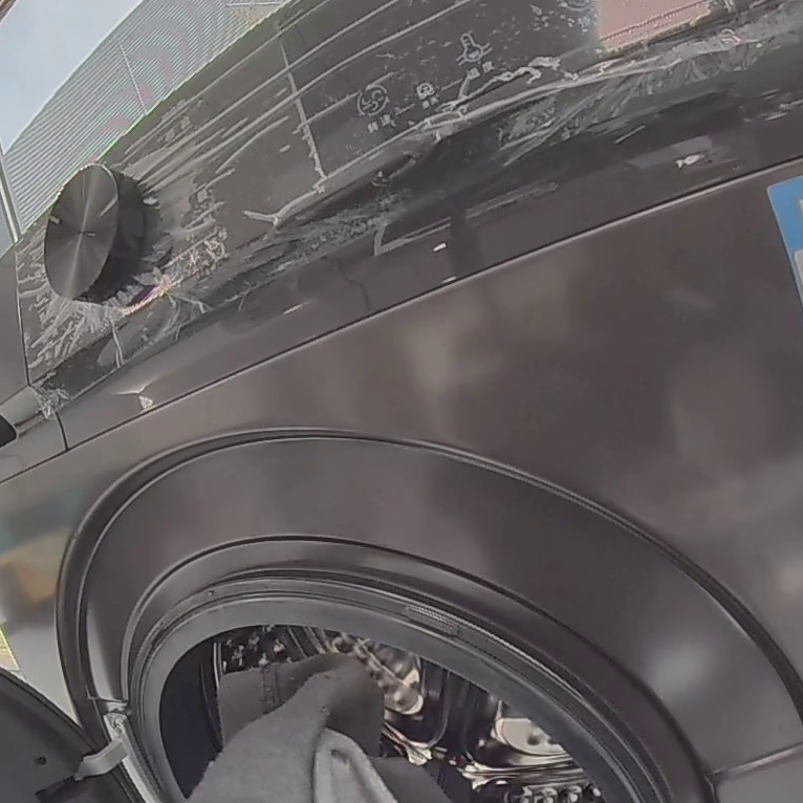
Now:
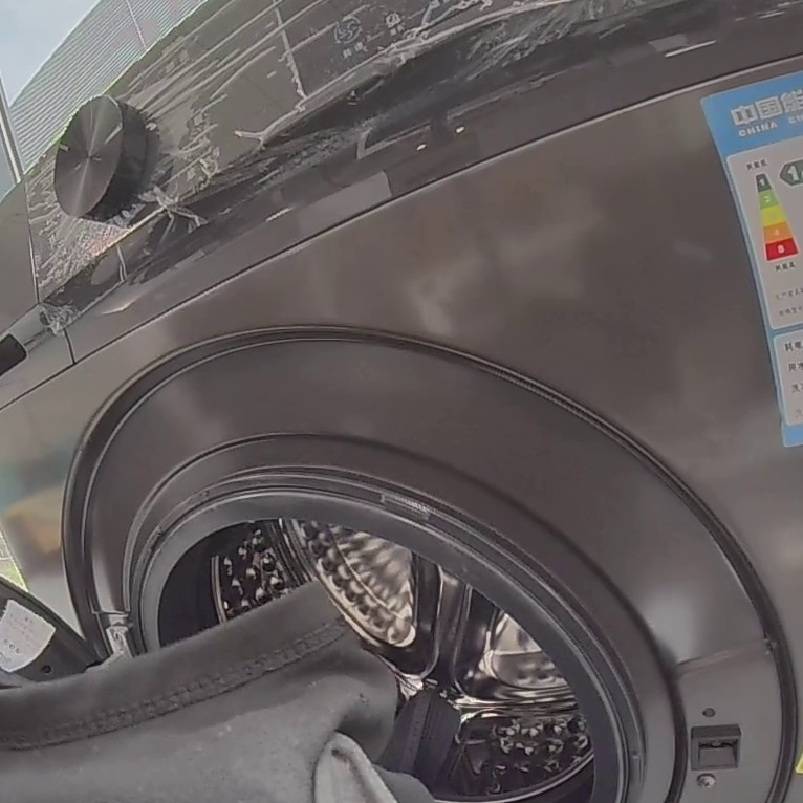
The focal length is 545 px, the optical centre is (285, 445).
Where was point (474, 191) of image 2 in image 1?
[512, 286]
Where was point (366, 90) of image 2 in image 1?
[395, 170]
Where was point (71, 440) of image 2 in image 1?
[65, 525]
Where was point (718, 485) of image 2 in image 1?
[765, 598]
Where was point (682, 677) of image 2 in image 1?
[721, 783]
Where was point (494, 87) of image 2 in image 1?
[536, 171]
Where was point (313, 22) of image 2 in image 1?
[332, 90]
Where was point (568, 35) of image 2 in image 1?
[623, 113]
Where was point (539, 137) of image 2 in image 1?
[585, 228]
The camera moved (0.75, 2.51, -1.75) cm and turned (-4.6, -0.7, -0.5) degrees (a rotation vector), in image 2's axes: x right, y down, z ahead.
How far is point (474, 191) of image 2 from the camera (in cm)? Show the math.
Same point in image 1: (512, 286)
Lens distortion: too large to triangulate
Depth by eye ≈ 16.4 cm
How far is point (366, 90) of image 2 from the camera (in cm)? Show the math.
Same point in image 1: (395, 170)
Lens distortion: too large to triangulate
Depth by eye ≈ 16.3 cm
